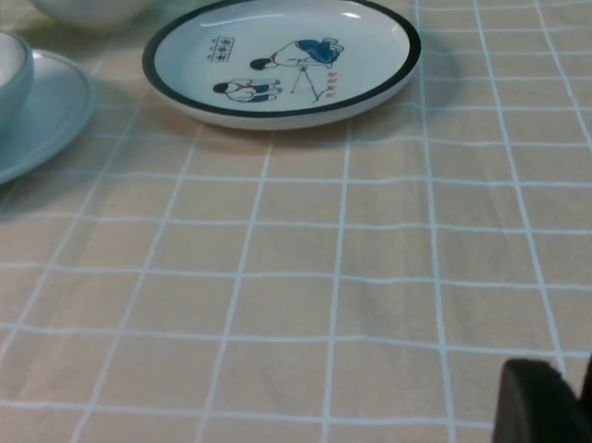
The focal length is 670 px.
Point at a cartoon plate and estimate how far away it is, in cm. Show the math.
Pixel: (283, 60)
Edge pixels: (143, 61), (418, 61)
Size in the image = 418 - 143 = 275 px
Physical size ≈ 18.4 cm
Distance = focal length × physical size / size in the image = 670 × 18.4 / 275 = 44.8 cm
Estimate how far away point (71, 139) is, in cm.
39.5
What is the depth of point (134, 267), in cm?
33.7
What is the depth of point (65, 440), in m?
0.264
